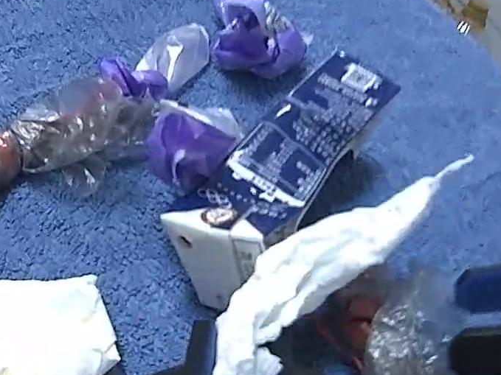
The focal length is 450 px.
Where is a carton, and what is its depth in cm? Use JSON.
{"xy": [289, 154], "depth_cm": 18.0}
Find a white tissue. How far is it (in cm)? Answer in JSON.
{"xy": [319, 264], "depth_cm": 13.3}
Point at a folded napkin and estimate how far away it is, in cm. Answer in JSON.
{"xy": [27, 345], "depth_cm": 14.5}
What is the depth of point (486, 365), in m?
0.12
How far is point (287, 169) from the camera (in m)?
0.18
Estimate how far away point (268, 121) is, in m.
0.18
